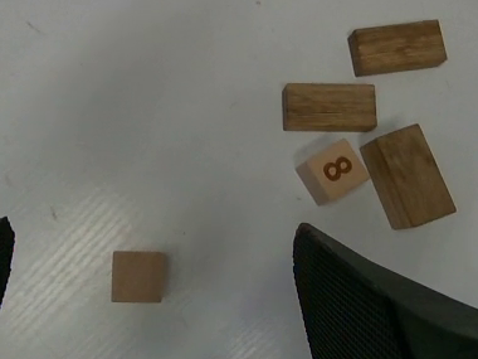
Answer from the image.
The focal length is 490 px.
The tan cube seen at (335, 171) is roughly 3.5 cm across.
